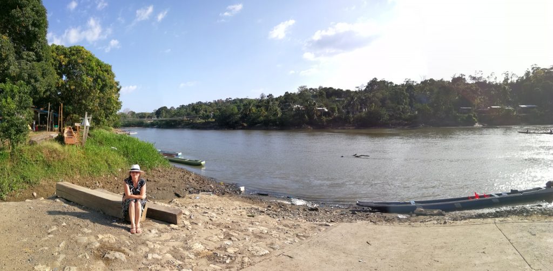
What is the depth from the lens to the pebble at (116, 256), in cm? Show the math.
Opposite edges: (103, 256), (126, 259)
Physical span across the view ≈ 34.4 cm
Span in the image = √((126 − 103)² + (259 − 256)²) = 23 px
Focal length ≈ 320 px
Distance = focal length × physical span / span in the image = 320 × 34.4 / 23 = 478.6 cm
